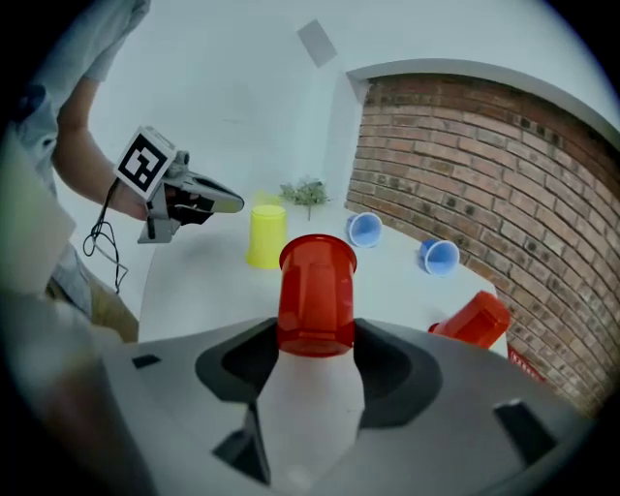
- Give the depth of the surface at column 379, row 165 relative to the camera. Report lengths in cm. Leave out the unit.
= 61.1
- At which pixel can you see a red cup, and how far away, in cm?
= column 315, row 286, 9.6 centimeters
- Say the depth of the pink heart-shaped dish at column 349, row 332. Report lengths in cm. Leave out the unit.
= Not found
